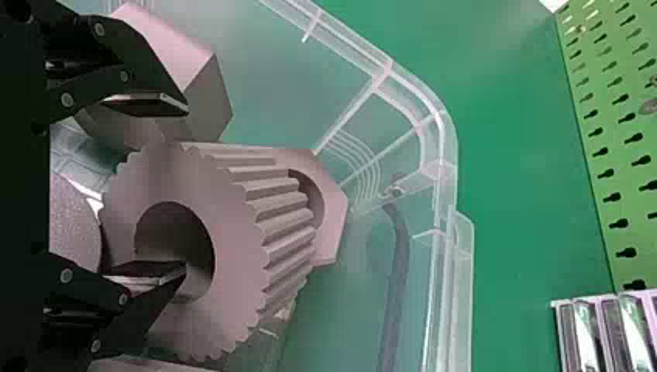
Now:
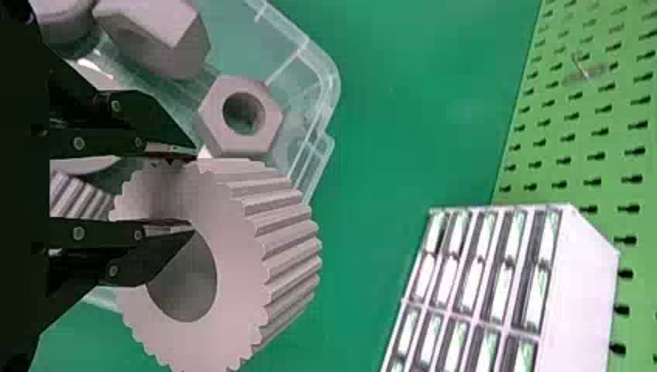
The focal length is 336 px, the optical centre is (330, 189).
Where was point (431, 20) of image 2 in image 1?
[471, 70]
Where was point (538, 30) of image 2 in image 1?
[571, 70]
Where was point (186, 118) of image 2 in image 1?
hidden
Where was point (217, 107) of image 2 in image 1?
hidden
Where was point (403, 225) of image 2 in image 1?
[527, 334]
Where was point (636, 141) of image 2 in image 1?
out of view
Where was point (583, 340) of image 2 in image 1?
out of view
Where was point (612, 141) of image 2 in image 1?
out of view
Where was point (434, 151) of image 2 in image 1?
[526, 218]
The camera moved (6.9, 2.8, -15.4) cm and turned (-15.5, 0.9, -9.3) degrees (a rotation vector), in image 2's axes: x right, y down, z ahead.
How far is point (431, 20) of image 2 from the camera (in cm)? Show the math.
Match in image 1: (471, 70)
Lens distortion: small
Without the rotation = (471, 70) rotated by (15.5, -0.9, 9.3) degrees = (511, -15)
Parallax in x = 511 - 431 = 80 px
Pixels from centre = 511 - 330 = 181 px
Depth = (focal length * move right - pixels from centre * move ahead) / parallax = (336 * 6.9 - 181 * (-15.4)) / 80 = (2318.4 - (-2787.4)) / 80 = 5105.8 / 80 = 63.8 cm
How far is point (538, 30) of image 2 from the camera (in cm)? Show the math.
Match in image 1: (571, 70)
Lens distortion: small
Without the rotation = (571, 70) rotated by (15.5, -0.9, 9.3) degrees = (619, 5)
Parallax in x = 619 - 538 = 81 px
Pixels from centre = 619 - 330 = 289 px
Depth = (focal length * move right - pixels from centre * move ahead) / parallax = (336 * 6.9 - 289 * (-15.4)) / 81 = (2318.4 - (-4450.6)) / 81 = 6769 / 81 = 83.6 cm
